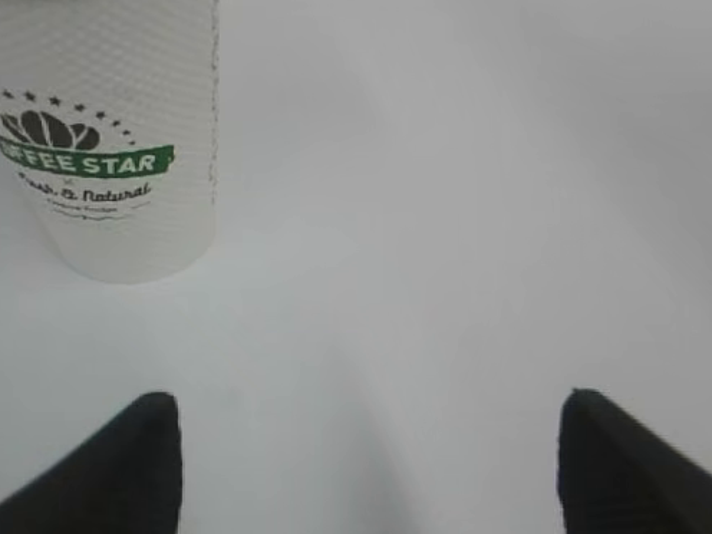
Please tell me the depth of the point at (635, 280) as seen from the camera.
10.1 inches
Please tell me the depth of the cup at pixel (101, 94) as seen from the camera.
7.0 inches
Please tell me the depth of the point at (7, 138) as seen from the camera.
7.7 inches
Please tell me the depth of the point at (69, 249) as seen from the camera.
9.3 inches
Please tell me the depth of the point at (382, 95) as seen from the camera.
12.9 inches
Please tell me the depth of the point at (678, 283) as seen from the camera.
10.1 inches
